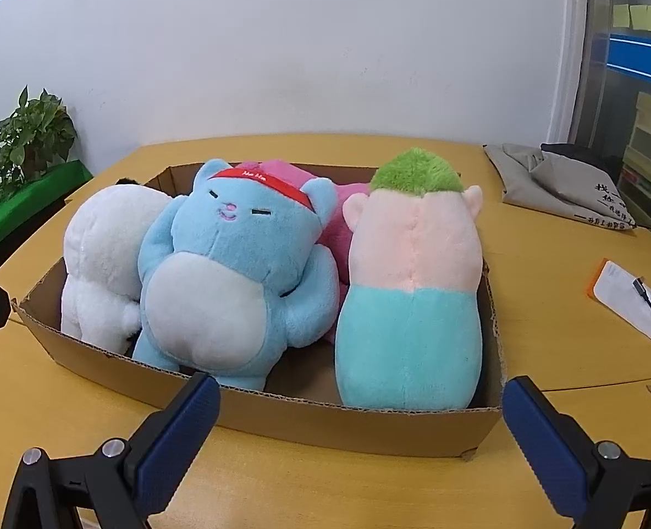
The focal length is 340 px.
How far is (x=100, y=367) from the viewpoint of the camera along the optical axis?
21.9cm

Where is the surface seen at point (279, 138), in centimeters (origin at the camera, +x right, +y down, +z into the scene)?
(-12.4, -32.7, 83.0)

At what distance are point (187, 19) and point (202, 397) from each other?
39.07 inches

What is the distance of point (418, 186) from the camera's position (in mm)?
192

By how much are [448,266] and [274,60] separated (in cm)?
80.1

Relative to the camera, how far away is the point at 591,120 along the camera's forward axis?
64.9cm

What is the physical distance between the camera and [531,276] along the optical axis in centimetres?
35.8

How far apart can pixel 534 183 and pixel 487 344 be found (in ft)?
1.543

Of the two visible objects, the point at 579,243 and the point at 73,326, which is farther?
the point at 579,243

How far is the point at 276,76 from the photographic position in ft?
2.541

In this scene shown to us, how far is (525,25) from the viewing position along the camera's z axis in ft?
1.872

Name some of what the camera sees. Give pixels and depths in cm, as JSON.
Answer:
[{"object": "grey cloth bag", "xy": [560, 192], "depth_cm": 49.3}]

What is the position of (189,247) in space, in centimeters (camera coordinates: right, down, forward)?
(-9.6, -1.2, 22.3)

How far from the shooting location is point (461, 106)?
2.444 ft

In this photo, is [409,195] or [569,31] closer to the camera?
[409,195]

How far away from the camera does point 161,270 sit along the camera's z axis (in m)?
0.221

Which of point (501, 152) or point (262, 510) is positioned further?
point (501, 152)

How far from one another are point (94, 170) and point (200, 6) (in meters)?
0.708
